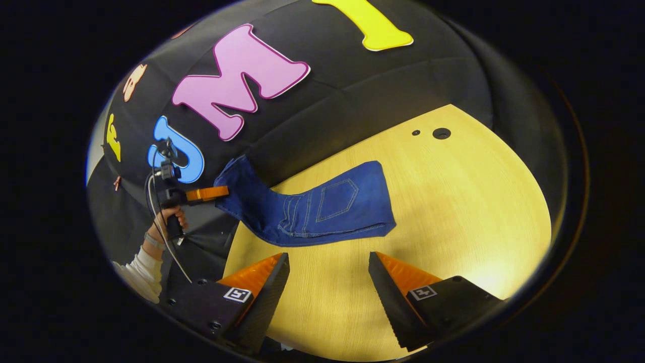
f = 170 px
Query: How far off is point column 342, row 137 from the blue jeans at column 333, row 207?
Result: 10.4 in
Query: How far off is point column 403, row 207 from point column 435, row 136?
Result: 9.7 in
Query: How far off is point column 370, row 283 from point column 289, row 108?
Result: 20.2 in
Query: How far off is point column 440, row 132 from point column 386, row 149?
Result: 6.9 in
Query: Report the depth value at the blue jeans at column 333, row 207.
Result: 15.1 in
Query: Camera distance of point column 435, row 136?
Result: 13.4 in
Query: Are the camera and point column 403, row 207 separated by more than 6 in? Return a boolean.
Result: True
